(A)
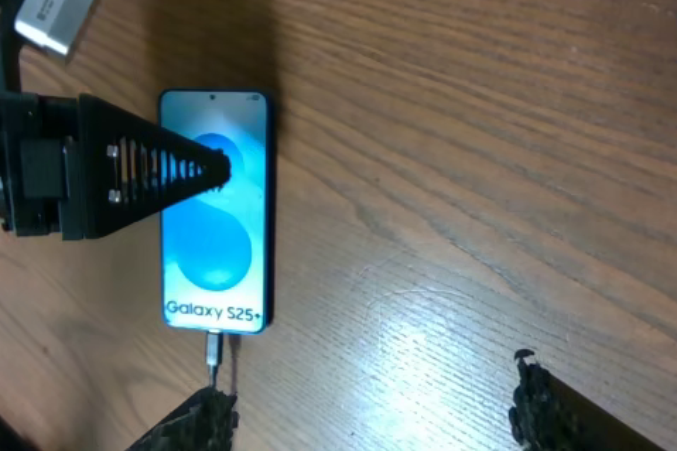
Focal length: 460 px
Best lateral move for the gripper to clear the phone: right.
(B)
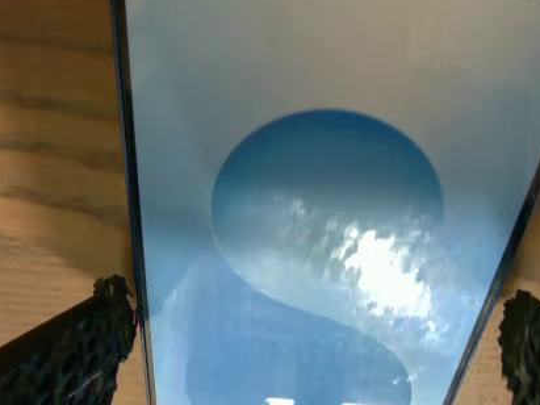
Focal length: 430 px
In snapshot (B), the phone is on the right.
